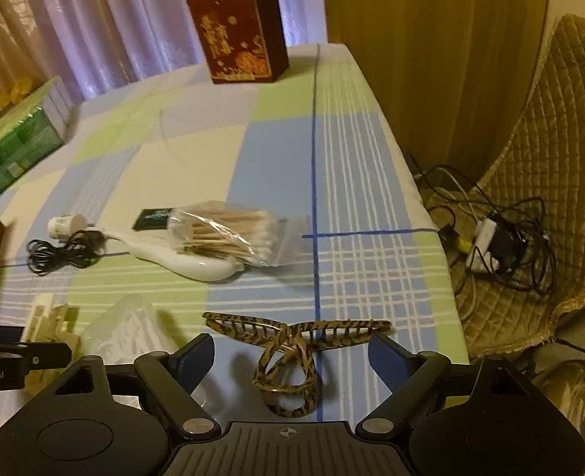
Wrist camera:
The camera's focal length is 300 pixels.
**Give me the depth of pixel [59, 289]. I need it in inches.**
8.9 in

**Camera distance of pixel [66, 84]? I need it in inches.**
45.4 in

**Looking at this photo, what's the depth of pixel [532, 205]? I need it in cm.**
49.9 cm

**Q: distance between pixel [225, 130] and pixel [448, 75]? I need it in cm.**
50.9 cm

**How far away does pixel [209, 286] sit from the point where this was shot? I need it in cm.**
20.9 cm

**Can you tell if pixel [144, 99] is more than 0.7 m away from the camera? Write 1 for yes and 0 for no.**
0

